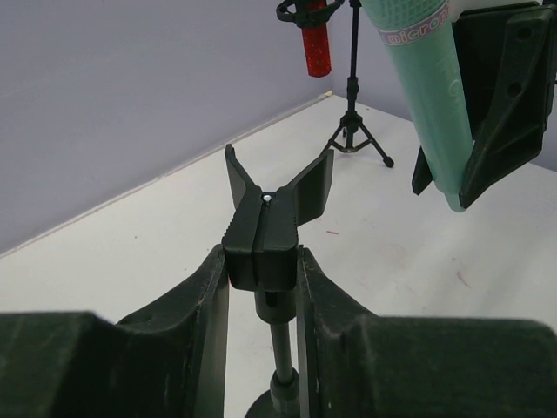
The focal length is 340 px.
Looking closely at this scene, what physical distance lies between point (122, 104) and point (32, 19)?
0.167 metres

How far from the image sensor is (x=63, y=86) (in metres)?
0.533

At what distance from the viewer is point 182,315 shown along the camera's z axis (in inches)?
3.04

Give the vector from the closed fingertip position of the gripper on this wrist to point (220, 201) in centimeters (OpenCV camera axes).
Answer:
(-10.6, -4.0, 48.8)

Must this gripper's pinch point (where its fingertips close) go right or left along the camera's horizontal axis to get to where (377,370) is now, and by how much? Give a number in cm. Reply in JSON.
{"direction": "right", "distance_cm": 1.6}

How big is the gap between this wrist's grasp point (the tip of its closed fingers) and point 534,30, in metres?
0.210

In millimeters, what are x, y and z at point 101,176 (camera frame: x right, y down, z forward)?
(-339, -70, 640)

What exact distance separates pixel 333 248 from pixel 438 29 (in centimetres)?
38.6

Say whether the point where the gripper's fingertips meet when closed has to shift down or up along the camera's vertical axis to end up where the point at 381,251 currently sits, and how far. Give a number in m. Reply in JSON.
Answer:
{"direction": "down", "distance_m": 0.039}

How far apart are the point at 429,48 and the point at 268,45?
66.0 centimetres

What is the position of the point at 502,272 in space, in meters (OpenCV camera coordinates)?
(0.311, 0.083, 0.473)

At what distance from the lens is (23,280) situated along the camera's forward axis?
1.734 feet

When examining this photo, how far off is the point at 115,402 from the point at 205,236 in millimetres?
534

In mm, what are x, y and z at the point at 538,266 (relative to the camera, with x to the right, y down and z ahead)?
(363, 75, 475)

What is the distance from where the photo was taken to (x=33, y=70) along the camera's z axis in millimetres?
499

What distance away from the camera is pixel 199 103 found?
0.712 m

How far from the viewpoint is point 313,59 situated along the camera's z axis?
541 millimetres

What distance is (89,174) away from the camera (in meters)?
0.624

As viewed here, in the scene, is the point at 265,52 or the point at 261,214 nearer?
the point at 261,214

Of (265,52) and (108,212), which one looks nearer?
(108,212)

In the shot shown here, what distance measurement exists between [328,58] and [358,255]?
0.318 m

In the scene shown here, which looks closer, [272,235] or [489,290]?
[272,235]

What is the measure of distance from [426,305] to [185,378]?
1.439 feet

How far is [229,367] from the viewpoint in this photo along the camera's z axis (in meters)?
0.403

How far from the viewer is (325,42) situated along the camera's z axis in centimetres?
52.6

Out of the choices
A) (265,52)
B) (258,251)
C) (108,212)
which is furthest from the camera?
(265,52)

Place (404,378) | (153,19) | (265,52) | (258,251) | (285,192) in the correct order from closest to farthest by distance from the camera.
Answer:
(404,378)
(258,251)
(285,192)
(153,19)
(265,52)
